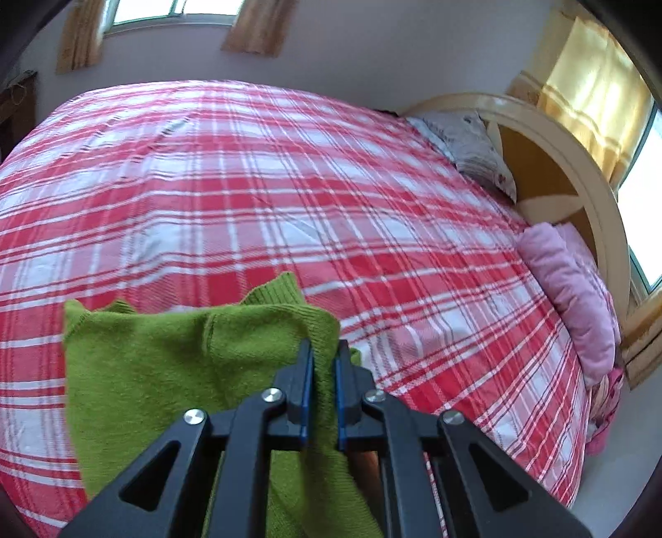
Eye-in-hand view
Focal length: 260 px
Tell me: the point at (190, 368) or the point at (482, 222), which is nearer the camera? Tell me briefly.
Looks like the point at (190, 368).

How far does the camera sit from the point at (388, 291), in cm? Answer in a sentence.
The depth is 28.9 centimeters.

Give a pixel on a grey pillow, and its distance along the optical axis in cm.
(475, 145), 84.9 centimeters

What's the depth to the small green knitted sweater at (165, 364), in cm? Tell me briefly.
Depth: 14.7 centimeters.

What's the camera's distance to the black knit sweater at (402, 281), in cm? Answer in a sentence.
I can't spot any black knit sweater.

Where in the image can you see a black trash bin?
The camera can't see the black trash bin from here.

